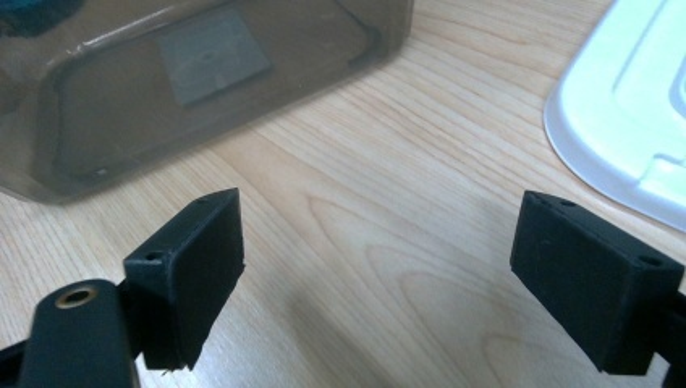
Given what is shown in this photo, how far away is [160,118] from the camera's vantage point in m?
0.17

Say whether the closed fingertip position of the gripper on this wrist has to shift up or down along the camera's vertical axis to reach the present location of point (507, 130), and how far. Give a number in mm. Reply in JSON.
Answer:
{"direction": "up", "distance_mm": 32}

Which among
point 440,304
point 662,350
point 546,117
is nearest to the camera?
point 662,350

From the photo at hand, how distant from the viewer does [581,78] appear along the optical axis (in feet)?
0.45

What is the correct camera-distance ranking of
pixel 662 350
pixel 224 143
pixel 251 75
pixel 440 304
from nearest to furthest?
pixel 662 350
pixel 440 304
pixel 224 143
pixel 251 75

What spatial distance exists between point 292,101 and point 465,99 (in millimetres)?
79

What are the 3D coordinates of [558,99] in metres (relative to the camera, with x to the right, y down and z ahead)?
(0.083, -0.036, 0.133)

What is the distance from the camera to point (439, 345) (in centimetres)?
10.3

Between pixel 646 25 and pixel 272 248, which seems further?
pixel 646 25

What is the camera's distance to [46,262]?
137 mm

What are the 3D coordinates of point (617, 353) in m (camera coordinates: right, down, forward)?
(0.050, 0.029, 0.063)

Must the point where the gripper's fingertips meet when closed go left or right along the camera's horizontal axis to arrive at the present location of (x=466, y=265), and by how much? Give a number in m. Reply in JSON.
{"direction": "right", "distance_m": 0.032}

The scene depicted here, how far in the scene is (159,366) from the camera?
6.3 cm

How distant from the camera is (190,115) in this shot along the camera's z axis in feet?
0.56

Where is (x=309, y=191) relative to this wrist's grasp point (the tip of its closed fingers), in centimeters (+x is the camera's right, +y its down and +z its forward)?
(-2.2, -0.7, 2.6)

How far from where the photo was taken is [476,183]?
131 mm

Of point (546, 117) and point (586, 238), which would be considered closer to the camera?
point (586, 238)

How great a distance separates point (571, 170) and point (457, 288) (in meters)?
0.06

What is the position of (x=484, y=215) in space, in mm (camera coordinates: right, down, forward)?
(50, 8, 123)

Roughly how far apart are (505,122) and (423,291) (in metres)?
0.08

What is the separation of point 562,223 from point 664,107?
96 millimetres

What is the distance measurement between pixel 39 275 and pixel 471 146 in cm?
17.5

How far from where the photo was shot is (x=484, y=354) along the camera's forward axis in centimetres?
10.0

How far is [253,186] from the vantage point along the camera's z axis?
144 mm

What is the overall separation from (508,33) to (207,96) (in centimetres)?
15.4

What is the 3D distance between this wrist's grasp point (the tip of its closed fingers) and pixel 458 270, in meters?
0.03

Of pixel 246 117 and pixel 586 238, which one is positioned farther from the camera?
pixel 246 117
